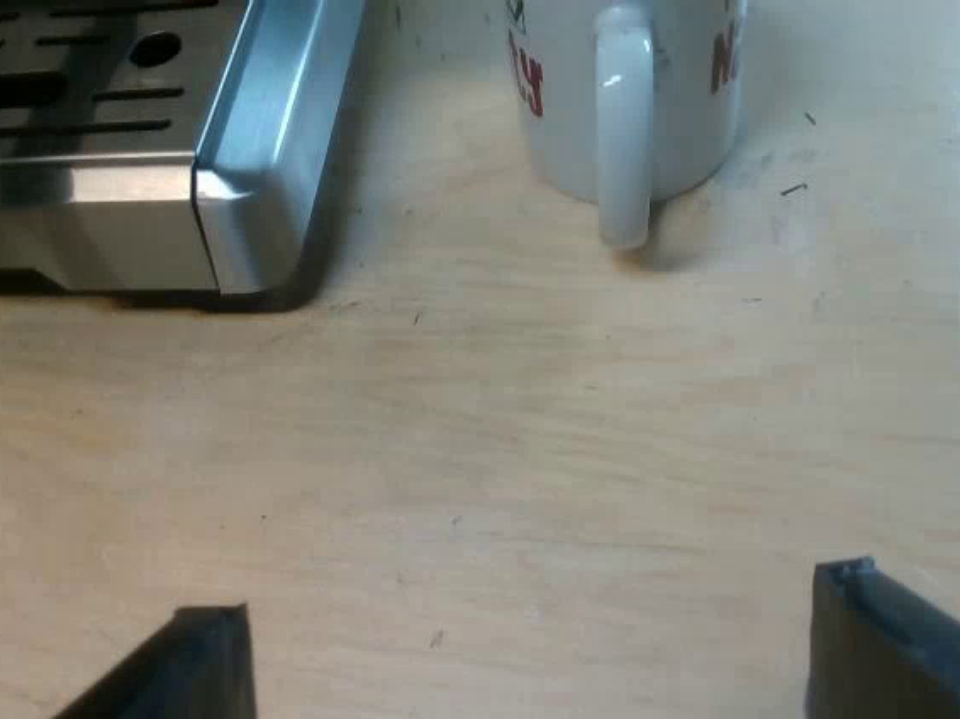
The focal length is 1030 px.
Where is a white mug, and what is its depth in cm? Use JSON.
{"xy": [628, 83], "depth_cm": 29.5}
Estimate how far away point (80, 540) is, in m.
0.326
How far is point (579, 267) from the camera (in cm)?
36.1
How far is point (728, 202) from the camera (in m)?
0.369
